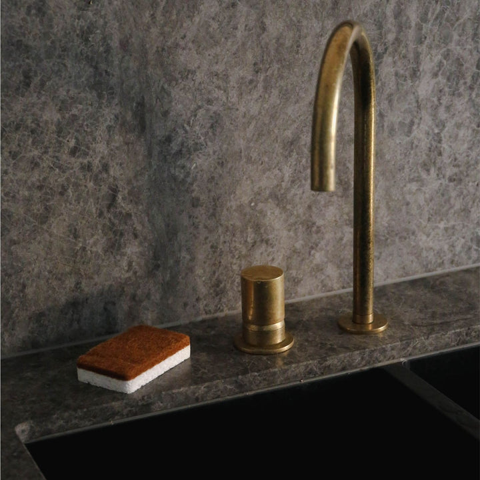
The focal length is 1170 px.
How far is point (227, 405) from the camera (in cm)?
115.1
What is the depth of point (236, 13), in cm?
118.9
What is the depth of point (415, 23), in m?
1.272
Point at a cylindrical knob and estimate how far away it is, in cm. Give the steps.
Pixel: (263, 311)
Edge pixels: (261, 265), (264, 353)
Size in the image = sqrt((264 - 261)^2 + (353 - 265)^2) = 88 px
Actual size ≈ 8.8 cm
Distance from the camera = focal length * actual size / size in the image = 1170 * 8.8 / 88 = 117.0 cm
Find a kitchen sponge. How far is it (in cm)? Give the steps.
Pixel: (133, 358)
Edge pixels: (78, 374), (189, 341)
Size in the image = sqrt((189 - 78)^2 + (374 - 341)^2) = 116 px
Actual size ≈ 11.2 cm
Distance from the camera = focal length * actual size / size in the image = 1170 * 11.2 / 116 = 113.0 cm
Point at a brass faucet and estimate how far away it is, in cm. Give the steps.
Pixel: (362, 160)
Edge pixels: (341, 24), (365, 331)
Size in the image = sqrt((365 - 341)^2 + (331 - 24)^2) = 308 px
Actual size ≈ 30.6 cm
Distance from the camera = focal length * actual size / size in the image = 1170 * 30.6 / 308 = 116.2 cm
